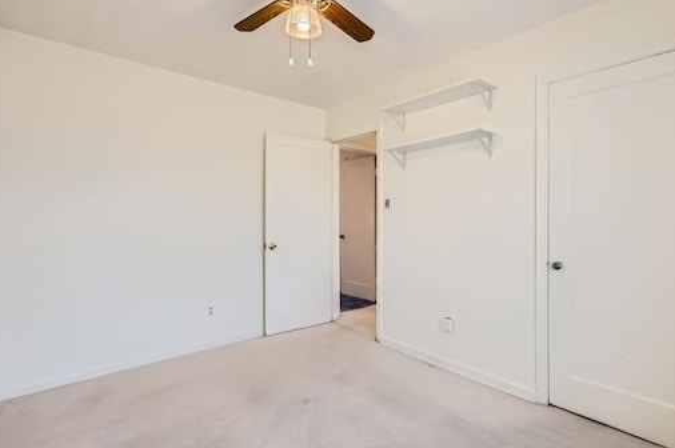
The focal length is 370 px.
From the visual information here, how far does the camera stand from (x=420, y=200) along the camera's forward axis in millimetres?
3254

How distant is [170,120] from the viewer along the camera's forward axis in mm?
3339

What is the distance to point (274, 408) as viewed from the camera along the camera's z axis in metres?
2.44

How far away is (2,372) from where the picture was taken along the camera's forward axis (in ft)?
8.65

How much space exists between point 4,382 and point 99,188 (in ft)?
4.78

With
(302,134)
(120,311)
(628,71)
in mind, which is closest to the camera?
(628,71)

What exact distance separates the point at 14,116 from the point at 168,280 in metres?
1.61

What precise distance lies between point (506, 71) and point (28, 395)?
13.4 ft

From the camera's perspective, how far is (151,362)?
10.6 feet

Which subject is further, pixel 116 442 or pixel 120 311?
pixel 120 311

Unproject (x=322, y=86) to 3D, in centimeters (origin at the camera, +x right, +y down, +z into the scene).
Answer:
(-14, -136, 363)

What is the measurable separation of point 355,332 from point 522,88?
2.80 meters

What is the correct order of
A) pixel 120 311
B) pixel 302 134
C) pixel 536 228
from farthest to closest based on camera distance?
pixel 302 134 → pixel 120 311 → pixel 536 228

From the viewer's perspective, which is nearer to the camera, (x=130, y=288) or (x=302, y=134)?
(x=130, y=288)

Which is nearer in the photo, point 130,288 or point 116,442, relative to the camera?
point 116,442

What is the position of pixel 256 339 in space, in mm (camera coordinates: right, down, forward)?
(-806, 1166, 3803)

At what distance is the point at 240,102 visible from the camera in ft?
12.4

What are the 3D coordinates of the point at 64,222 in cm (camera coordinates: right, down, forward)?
(-203, -2, 286)

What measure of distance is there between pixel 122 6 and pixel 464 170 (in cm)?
257

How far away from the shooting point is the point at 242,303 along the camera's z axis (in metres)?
3.78

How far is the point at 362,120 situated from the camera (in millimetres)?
3896

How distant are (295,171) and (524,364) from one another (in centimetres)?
282

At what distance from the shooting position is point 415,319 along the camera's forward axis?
10.9 ft
